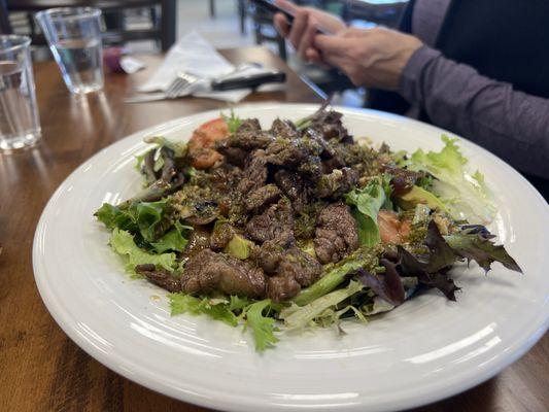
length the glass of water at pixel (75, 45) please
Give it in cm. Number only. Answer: 10.9
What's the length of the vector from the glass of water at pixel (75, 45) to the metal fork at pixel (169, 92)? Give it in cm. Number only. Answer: 13.0
